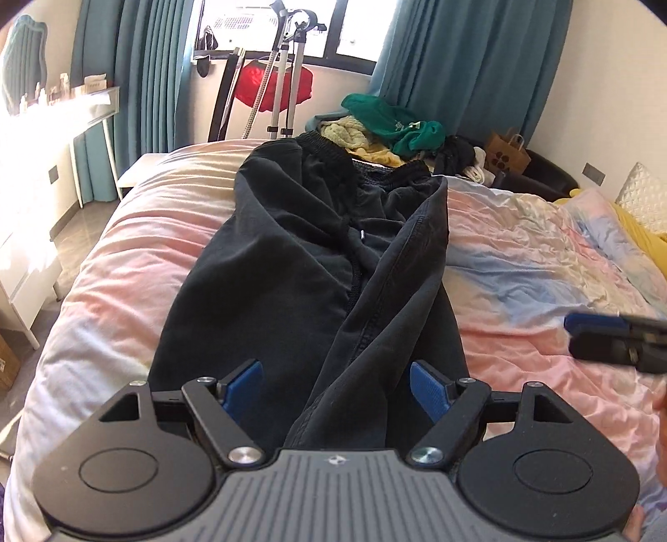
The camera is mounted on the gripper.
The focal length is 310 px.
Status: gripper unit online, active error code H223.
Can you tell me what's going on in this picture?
A robot gripper with blue-tipped fingers is positioned over dark trousers laid out on a bed with pastel bedding, in a bright bedroom with a window.
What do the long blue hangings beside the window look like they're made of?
Some kind of fabric.
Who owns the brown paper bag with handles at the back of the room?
The photo can't tell me that.
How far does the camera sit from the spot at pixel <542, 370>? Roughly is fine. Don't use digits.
Three hundred ninety-two millimetres.
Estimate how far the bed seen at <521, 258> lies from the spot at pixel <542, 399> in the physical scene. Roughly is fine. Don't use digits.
Seven hundred three millimetres.
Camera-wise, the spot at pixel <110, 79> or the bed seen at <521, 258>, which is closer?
The bed seen at <521, 258>.
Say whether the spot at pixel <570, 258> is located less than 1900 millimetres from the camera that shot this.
Yes.
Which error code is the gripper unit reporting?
H223
